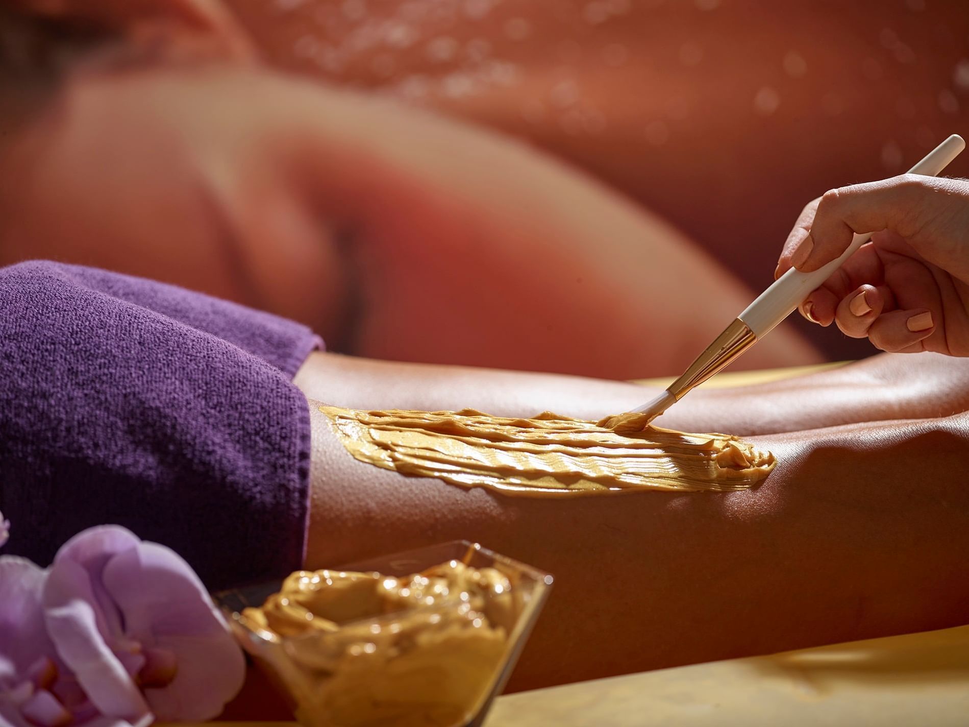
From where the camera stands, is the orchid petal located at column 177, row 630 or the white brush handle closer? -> orchid petal
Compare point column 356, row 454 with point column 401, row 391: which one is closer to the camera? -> point column 356, row 454
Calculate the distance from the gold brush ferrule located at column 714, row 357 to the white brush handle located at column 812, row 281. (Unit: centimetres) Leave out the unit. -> 5.2
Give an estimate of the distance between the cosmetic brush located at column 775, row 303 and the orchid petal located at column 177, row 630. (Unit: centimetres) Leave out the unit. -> 26.6
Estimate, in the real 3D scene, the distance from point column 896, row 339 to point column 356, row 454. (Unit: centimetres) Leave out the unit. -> 24.0
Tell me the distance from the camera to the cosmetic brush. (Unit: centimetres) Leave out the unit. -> 52.1
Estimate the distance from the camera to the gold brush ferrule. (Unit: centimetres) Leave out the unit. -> 51.8
